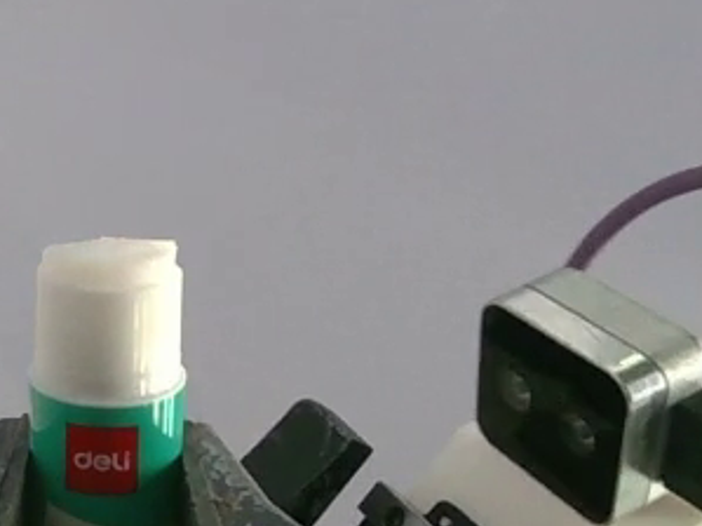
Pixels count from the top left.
z offset the surface at (529, 268) from the surface at (489, 496) = 50.3 cm
the surface at (64, 153) depth estimate = 75.1 cm
farther one between the surface at (682, 348) and the surface at (367, 351) = the surface at (367, 351)
camera-nearest of the surface at (160, 510) and the surface at (163, 10) = the surface at (160, 510)
the surface at (489, 496) → the surface at (682, 348) length = 5.7 cm
